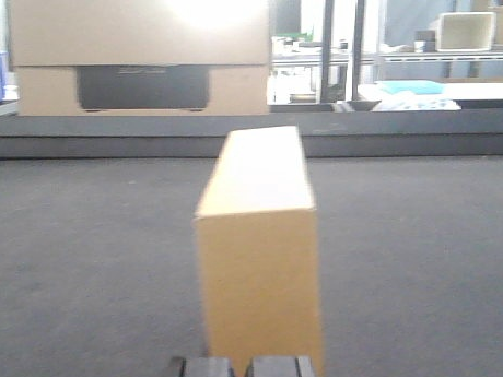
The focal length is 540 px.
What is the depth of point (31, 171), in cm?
97.8
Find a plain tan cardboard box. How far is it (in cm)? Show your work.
Location: (256, 212)
Endpoints: (199, 261), (318, 250)
Span in pixels = sqrt((318 - 199)**2 + (261 - 250)**2) = 120 px
True span ~ 5.8 cm
Depth = focal length * true span / span in pixels = 540 * 5.8 / 120 = 26.1 cm
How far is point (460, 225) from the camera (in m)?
0.661
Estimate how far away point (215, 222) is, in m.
0.254
